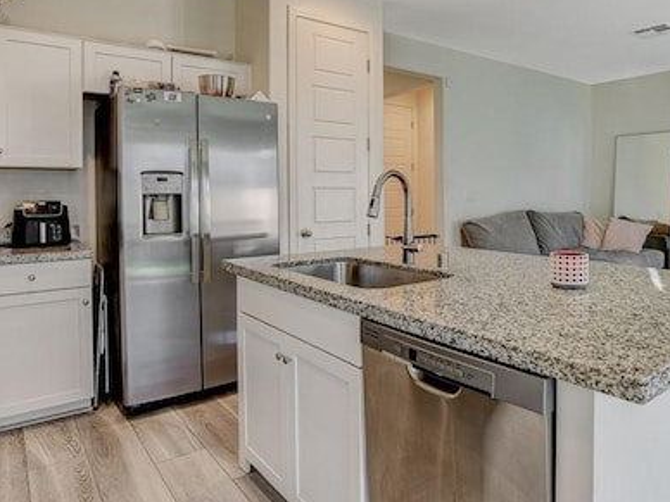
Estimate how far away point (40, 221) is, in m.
2.78
